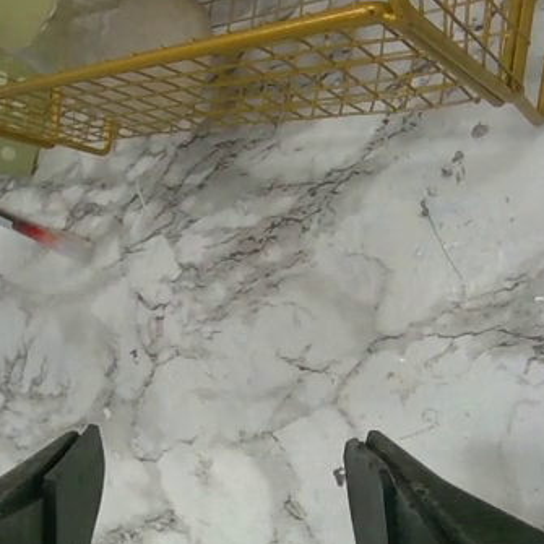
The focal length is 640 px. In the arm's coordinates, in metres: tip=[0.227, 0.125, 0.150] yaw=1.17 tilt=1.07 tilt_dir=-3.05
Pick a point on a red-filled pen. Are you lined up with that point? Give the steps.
Red-filled pen: pixel (72, 246)
Spot straight below the gripper: (466, 411)
Error right in the picture: about -0.252 m
Error up in the picture: about 0.100 m
Picture right, in the arm's axes = (cos(yaw), sin(yaw)) = (cos(1.17), sin(1.17)) = (0.390, 0.921)
Picture up, in the arm's axes = (-sin(yaw), cos(yaw)) = (-0.921, 0.390)
Move = error right * picture right + error up * picture up = -0.252 * (0.390, 0.921) + 0.100 * (-0.921, 0.390) = (-0.190, -0.193) m
Goal = tip + move = (0.227, 0.125) + (-0.190, -0.193) = (0.037, -0.068) m
Distance to move = sqrt((-0.190)^2 + (-0.193)^2) = 0.271 m
Lined up (within 0.02 m)? 0.271 >= 0.02, so no
